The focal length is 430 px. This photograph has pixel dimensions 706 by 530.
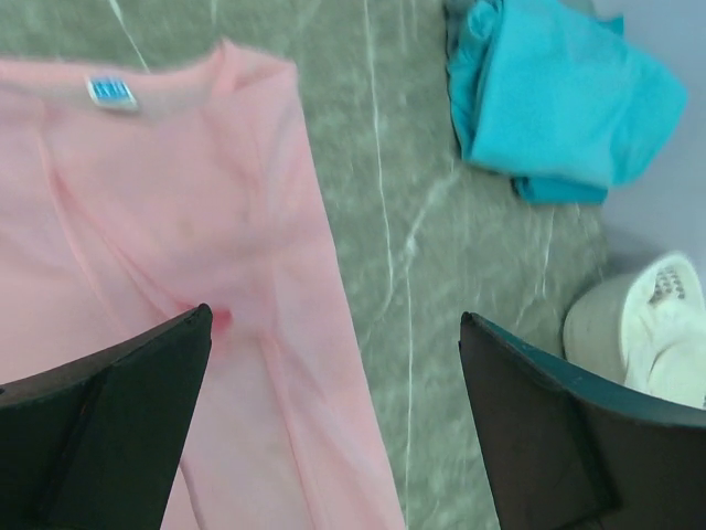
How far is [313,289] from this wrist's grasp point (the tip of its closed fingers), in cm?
20.5

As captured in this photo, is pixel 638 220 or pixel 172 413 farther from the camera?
pixel 638 220

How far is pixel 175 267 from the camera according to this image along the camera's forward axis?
0.970 feet

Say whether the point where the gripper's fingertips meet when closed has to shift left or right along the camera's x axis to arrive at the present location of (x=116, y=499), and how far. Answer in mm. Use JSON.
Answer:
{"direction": "left", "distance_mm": 44}

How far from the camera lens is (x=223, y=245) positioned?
1.033 ft

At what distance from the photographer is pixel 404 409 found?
0.395 m

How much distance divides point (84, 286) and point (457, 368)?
1.095 ft

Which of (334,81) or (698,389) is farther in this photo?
(698,389)

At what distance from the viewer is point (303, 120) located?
360mm

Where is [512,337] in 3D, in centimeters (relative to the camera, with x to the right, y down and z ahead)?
(4.2, 1.8, 11.3)

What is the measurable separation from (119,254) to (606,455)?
11.29 inches

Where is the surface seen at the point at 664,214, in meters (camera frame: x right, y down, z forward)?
(0.428, -0.073, 0.583)

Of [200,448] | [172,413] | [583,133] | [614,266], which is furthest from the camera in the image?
[614,266]

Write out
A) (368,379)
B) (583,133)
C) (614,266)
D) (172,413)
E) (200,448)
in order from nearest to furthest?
(172,413), (200,448), (368,379), (583,133), (614,266)

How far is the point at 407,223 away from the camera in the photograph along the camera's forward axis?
0.414 meters

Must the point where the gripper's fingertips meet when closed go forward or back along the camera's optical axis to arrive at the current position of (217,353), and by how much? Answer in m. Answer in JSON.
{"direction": "forward", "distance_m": 0.157}

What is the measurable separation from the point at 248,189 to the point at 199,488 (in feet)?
0.705

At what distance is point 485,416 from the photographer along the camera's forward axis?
12.0cm

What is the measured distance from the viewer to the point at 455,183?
456mm

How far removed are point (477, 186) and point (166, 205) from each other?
324mm

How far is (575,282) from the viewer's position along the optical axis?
0.569 m

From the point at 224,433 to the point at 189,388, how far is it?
0.197 meters

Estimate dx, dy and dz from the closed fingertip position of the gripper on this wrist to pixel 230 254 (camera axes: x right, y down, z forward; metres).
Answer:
(-0.083, -0.028, 0.168)

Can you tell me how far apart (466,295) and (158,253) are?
0.300m

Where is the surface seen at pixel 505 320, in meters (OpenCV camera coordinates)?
(0.173, 0.059, 0.483)

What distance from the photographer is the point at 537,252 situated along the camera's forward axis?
0.528m

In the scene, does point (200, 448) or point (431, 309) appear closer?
point (200, 448)
